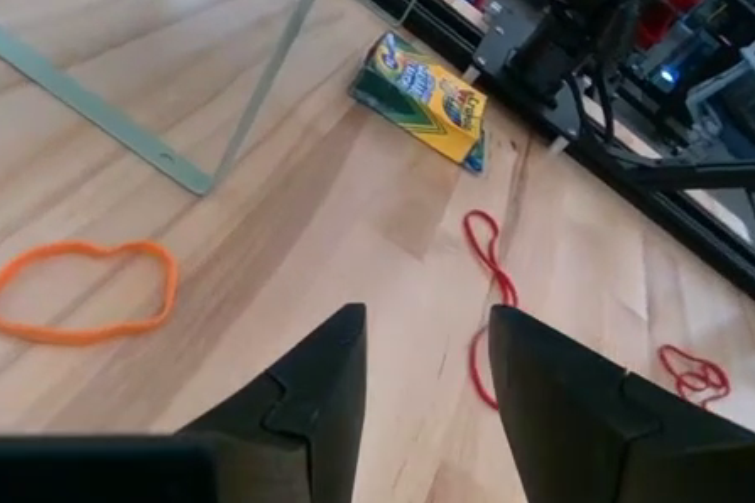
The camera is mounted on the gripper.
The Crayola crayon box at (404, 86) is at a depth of 39.2 cm.
